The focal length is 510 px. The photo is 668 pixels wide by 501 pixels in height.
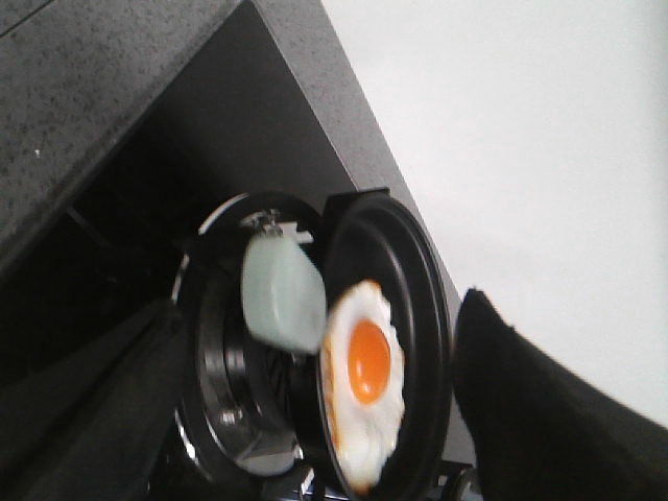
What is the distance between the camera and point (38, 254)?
20.5cm

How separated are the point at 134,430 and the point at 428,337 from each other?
0.917ft

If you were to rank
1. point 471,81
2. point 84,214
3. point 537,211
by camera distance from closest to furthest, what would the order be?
point 84,214, point 471,81, point 537,211

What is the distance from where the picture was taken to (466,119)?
0.482m

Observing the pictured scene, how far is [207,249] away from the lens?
0.241 meters

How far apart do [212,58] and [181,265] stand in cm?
13.0

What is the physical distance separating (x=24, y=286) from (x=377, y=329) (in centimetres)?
17.1

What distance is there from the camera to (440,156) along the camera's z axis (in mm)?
522

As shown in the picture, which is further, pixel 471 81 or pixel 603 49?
pixel 471 81

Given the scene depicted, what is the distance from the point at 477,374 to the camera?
0.105m

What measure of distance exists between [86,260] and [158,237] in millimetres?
41

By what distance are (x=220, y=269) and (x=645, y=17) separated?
13.73 inches

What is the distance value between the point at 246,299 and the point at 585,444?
0.304ft

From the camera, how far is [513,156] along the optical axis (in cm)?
49.4

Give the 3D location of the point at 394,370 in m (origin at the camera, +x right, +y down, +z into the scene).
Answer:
(0.035, 0.084, 0.304)

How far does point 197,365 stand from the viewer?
0.253m

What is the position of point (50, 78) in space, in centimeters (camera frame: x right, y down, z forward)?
(-12.1, -6.3, 21.9)

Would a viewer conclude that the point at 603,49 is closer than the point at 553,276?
Yes

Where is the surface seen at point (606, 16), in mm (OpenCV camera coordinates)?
(200, -155, 379)

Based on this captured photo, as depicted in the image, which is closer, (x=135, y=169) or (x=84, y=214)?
(x=84, y=214)

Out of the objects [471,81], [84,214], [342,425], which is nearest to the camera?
[84,214]

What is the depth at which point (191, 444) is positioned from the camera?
0.814ft

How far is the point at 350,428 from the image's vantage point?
252mm
